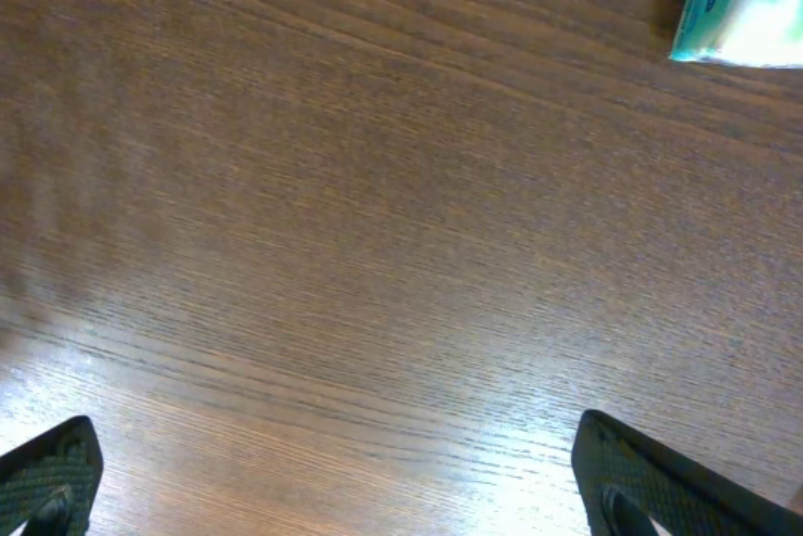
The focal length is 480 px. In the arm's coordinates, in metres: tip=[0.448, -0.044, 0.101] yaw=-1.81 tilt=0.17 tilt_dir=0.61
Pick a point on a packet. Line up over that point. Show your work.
Packet: at (741, 32)
Spot straight below the gripper: (372, 263)
Error right in the picture ≈ 0.097 m
Error up in the picture ≈ 0.081 m
Picture right, in the arm's axes = (cos(yaw), sin(yaw)) = (cos(-1.81), sin(-1.81)) = (-0.237, -0.972)
Picture up, in the arm's axes = (-sin(yaw), cos(yaw)) = (0.972, -0.237)
Move = error right × picture right + error up × picture up = 0.097 × (-0.237, -0.972) + 0.081 × (0.972, -0.237) = (0.056, -0.113) m
New position = tip + move = (0.448, -0.044) + (0.056, -0.113) = (0.504, -0.157) m
Distance to move = √(0.056² + (-0.113)²) = 0.126 m
Lined up before the move (within 0.02 m)? 0.126 ≥ 0.02, so no
